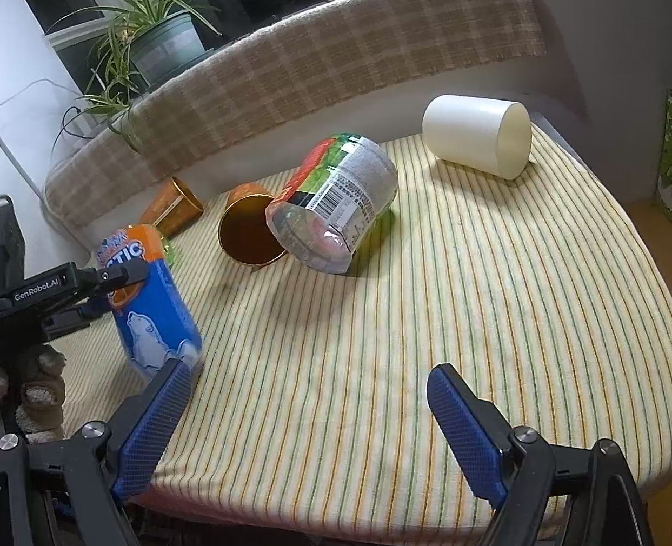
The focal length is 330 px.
How far are the plaid-covered ledge located at column 329, row 50 and the point at column 393, row 102 from each other? A rough figure will do.
Answer:
0.11 metres.
How far is the red-and-green label from where the picture was taken? A rough figure will do.
Answer:
0.24 metres.
Where in the image do you see the white cylindrical cup, and how far from the camera (in metres)?
Answer:
column 475, row 141, 0.25 metres
Is a copper-coloured metal cup in the frame? True or false?
Answer:
True.
how far away is the point at column 251, row 160 from the camera in this shot
A rough figure will do.
Answer:
0.46 metres.
